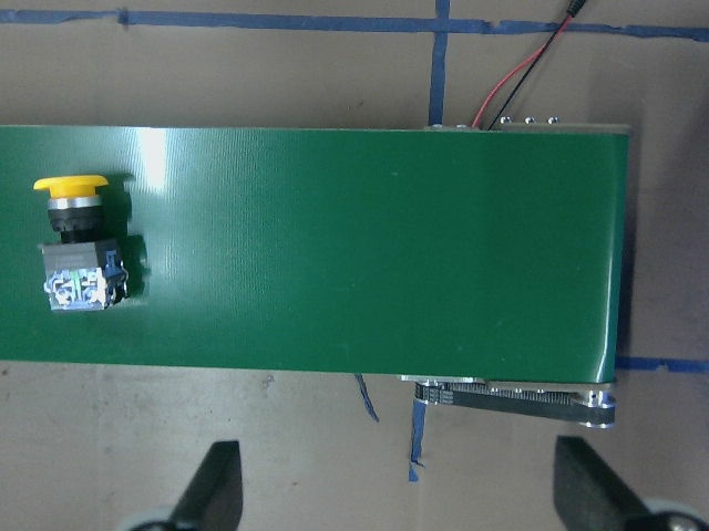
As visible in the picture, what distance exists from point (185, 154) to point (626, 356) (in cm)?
34.3

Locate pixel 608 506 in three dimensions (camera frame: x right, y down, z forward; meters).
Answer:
(0.055, 0.053, 0.113)

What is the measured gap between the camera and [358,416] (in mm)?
399

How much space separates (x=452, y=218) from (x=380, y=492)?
0.229m

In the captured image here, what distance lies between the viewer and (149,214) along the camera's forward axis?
323 millimetres

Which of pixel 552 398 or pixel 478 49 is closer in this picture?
pixel 552 398

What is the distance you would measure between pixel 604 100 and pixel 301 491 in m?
0.373

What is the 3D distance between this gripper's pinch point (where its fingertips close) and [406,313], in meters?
0.162

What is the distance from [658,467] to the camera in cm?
39.1

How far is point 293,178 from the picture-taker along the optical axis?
0.316 m

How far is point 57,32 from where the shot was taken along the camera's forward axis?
387mm

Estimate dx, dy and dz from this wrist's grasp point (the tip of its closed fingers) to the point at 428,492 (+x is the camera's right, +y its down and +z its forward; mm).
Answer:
(44, 120, 241)

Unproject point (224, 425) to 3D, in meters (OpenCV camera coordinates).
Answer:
(-0.104, 0.126, 0.405)

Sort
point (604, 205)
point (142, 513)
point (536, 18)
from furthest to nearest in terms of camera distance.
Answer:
point (142, 513), point (536, 18), point (604, 205)

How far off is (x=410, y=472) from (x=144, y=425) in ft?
0.698

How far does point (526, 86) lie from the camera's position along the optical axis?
374 mm

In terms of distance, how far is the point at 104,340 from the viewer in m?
0.328

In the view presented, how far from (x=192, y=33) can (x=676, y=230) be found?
15.18 inches

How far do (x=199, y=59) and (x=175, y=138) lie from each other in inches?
3.97

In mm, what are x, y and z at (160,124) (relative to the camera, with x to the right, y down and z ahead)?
(-148, -107, 389)

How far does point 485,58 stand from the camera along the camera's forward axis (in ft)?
1.226

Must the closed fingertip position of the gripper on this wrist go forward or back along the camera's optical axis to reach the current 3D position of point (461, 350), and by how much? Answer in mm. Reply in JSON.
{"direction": "forward", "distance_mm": 157}

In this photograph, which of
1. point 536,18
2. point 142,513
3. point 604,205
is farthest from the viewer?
point 142,513

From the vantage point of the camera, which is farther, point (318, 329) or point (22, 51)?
point (22, 51)

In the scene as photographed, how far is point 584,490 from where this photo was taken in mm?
125

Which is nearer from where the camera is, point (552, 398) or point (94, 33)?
point (552, 398)

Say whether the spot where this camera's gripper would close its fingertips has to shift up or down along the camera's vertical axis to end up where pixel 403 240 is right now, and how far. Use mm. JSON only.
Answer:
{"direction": "up", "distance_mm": 73}
